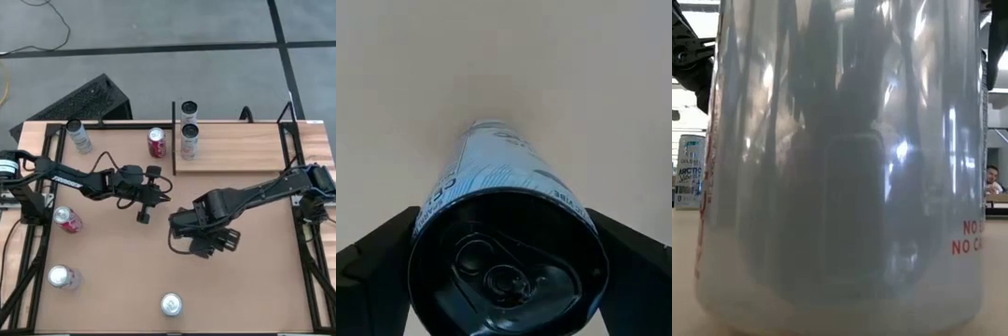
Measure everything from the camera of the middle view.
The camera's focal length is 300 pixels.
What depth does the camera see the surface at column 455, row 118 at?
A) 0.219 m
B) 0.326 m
A)
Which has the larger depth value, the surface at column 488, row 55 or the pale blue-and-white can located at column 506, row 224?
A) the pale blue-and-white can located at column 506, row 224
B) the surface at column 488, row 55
B)
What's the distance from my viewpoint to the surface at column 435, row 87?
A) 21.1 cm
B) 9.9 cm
A)
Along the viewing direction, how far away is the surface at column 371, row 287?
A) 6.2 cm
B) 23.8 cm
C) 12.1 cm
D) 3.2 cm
A)
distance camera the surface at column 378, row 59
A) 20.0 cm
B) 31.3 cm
A)
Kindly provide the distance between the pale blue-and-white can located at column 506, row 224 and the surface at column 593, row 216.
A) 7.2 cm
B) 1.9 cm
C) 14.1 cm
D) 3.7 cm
D)
